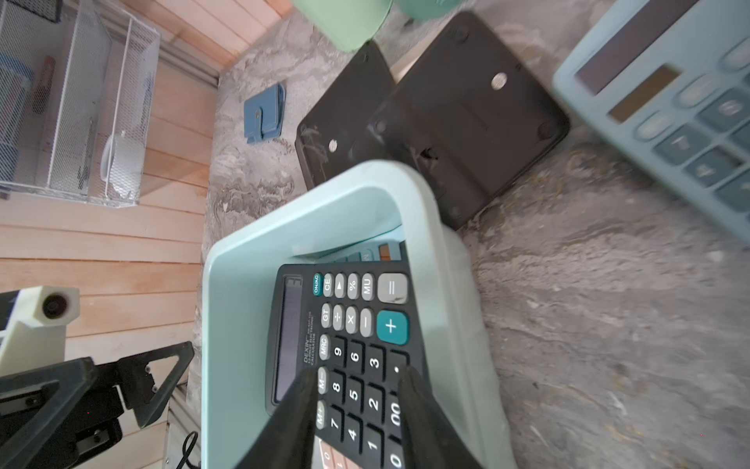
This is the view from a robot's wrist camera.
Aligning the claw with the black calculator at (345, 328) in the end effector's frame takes 1 cm to the left and 5 cm down.
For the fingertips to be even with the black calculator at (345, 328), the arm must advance 7 cm.
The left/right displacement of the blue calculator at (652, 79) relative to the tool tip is 18 cm to the right.
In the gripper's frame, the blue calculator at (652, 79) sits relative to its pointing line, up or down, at 9 cm up.
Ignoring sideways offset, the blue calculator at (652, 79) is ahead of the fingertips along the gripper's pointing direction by 12 cm.
